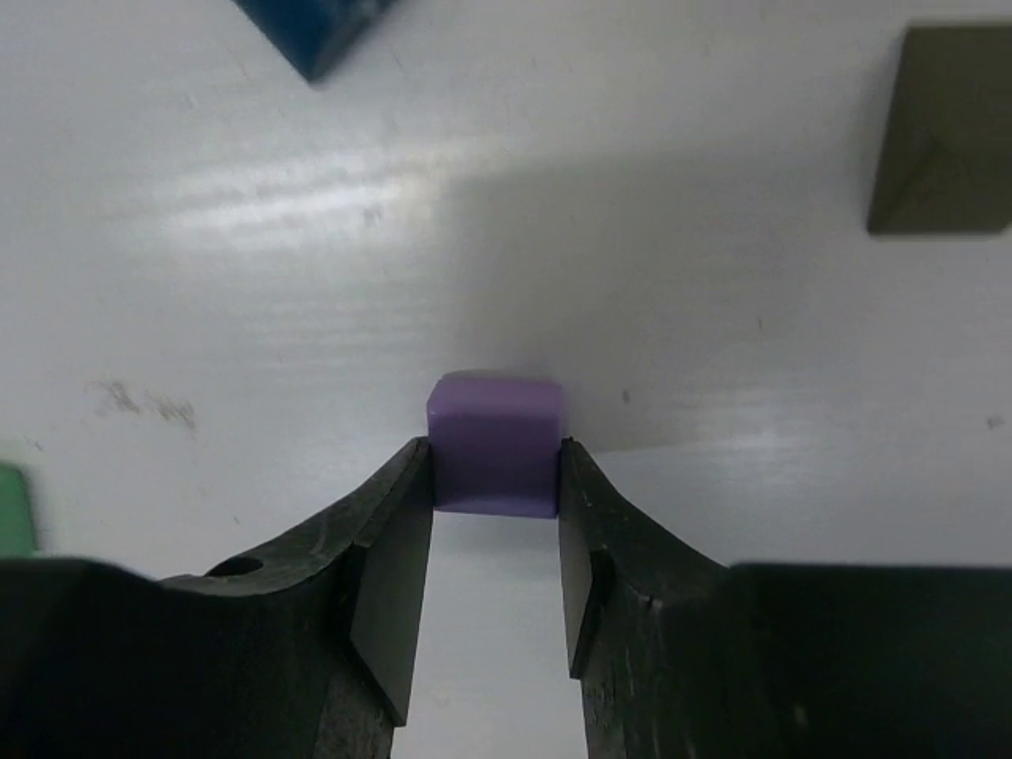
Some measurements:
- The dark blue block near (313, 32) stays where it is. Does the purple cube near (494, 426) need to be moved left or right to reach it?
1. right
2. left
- 2.
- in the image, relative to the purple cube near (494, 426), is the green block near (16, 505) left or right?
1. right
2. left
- 2.
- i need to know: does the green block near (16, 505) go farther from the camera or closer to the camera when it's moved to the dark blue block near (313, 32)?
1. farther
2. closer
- 2.
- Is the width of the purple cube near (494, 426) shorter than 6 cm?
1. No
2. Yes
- 2.
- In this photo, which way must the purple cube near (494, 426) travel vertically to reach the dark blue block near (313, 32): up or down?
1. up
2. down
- 1.
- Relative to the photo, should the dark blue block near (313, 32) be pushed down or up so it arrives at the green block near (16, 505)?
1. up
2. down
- 2.
